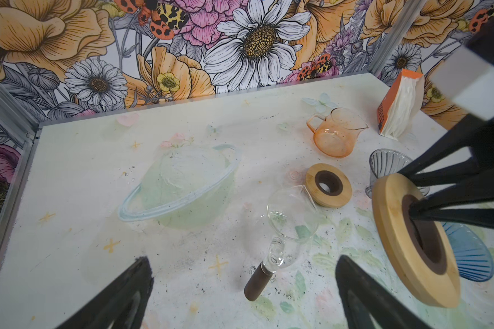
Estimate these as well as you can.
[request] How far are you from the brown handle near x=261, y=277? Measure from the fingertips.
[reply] 7.0 inches.
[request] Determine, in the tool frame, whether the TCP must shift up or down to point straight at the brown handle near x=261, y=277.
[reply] Down.
